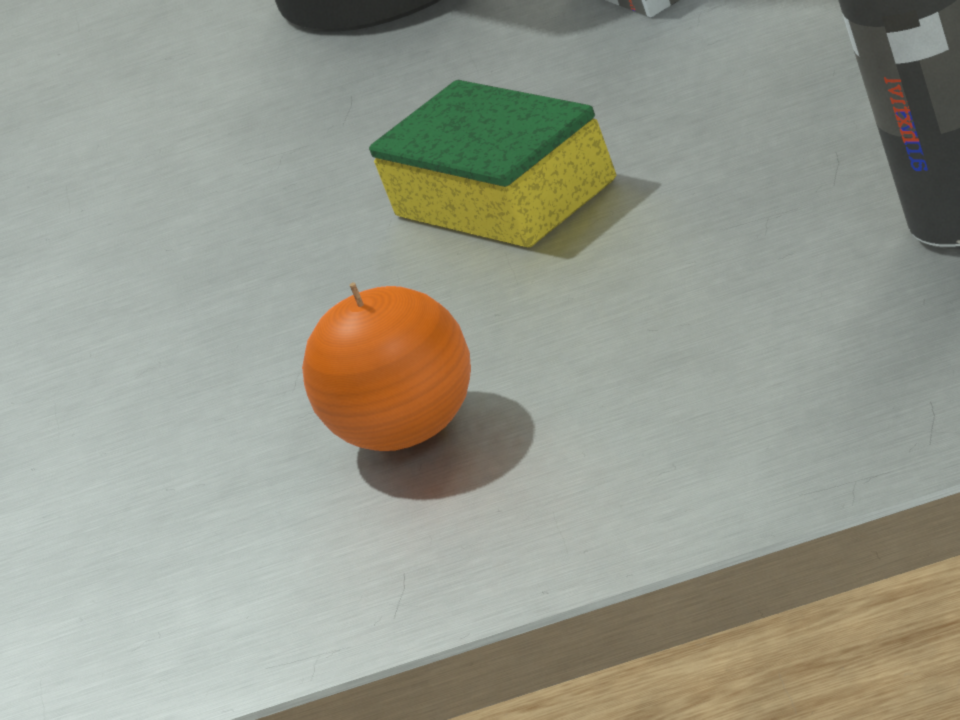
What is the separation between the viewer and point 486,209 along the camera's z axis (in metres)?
1.497

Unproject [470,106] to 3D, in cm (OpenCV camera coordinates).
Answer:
(-0.4, -11.4, 153.9)

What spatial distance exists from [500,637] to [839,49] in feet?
1.347

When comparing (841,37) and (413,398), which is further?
(841,37)

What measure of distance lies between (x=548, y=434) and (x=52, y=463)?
0.782ft

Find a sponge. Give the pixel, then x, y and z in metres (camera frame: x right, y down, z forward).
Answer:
(493, 162), at (0.006, -0.086, 1.487)

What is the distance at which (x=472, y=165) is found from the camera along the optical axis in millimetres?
1491

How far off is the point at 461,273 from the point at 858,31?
241 millimetres

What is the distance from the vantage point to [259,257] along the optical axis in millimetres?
1569

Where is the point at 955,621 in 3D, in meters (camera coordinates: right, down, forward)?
(0.352, 0.193, 2.539)

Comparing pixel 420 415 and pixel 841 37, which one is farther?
pixel 841 37

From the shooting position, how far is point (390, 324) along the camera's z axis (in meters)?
1.357

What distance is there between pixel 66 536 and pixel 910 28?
40.4cm

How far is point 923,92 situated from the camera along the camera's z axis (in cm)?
133.6

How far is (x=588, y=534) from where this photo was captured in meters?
1.296

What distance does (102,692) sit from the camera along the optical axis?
4.312 ft

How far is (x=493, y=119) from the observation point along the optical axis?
152.1 centimetres
